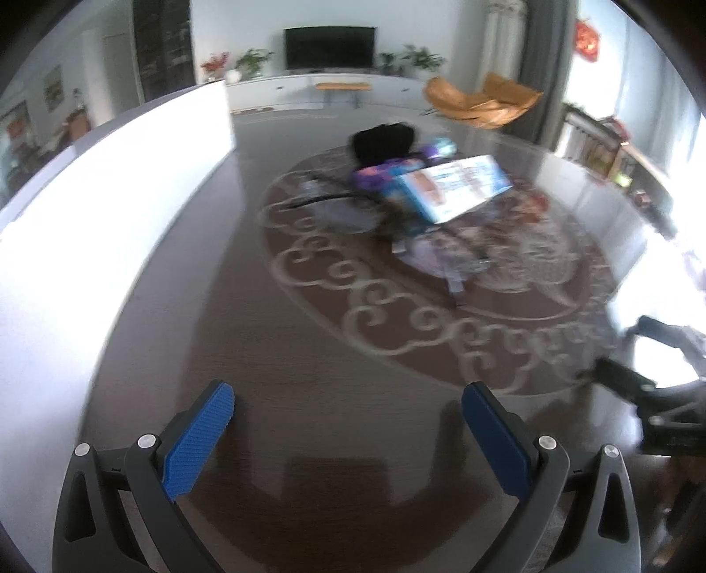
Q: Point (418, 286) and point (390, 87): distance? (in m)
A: About 2.719 m
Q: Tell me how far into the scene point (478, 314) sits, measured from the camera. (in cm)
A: About 12.9 cm
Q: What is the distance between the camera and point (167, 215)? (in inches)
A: About 7.4 in
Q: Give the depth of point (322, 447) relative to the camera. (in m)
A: About 0.093 m
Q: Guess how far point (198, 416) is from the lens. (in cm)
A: About 7.6 cm
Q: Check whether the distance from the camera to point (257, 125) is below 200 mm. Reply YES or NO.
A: NO
